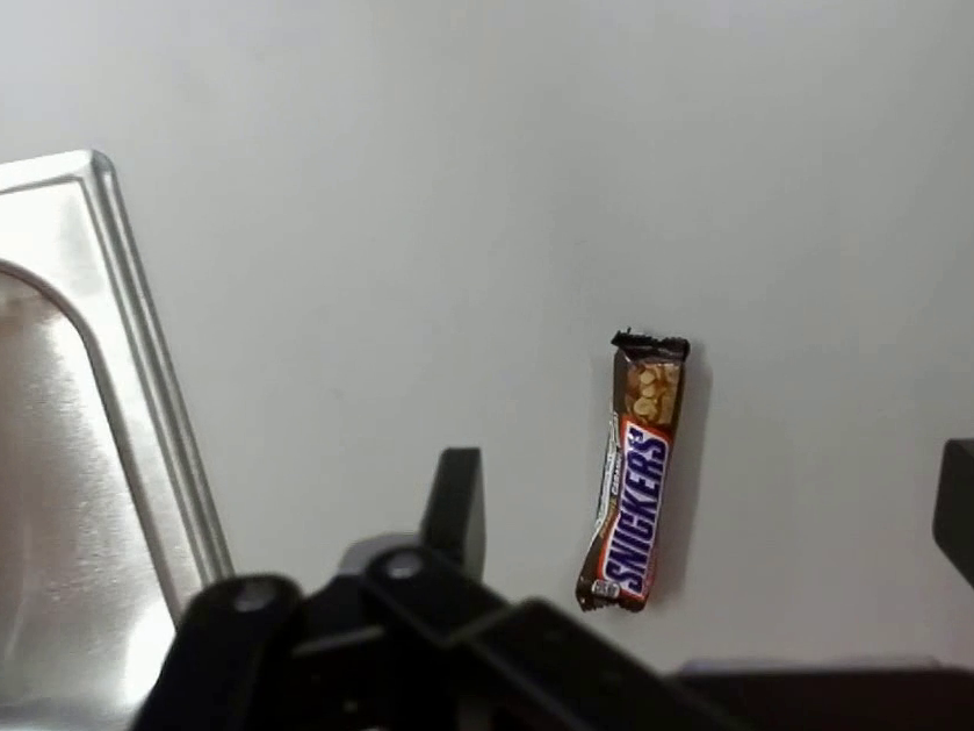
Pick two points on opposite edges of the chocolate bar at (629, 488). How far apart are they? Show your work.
True size ≈ 12.3 cm
Endpoints: (613, 605), (651, 337)
Size in the image = √((651 − 613)² + (605 − 337)²) = 271 px
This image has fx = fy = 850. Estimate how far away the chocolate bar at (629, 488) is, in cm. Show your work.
Depth = focal length × true size / size in the image = 850 × 12.3 / 271 = 38.6 cm
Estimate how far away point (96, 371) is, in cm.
37.2
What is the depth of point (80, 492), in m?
0.388
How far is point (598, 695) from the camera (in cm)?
8.3
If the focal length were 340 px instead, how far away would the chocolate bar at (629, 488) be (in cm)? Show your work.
Depth = focal length × true size / size in the image = 340 × 12.3 / 271 = 15.4 cm
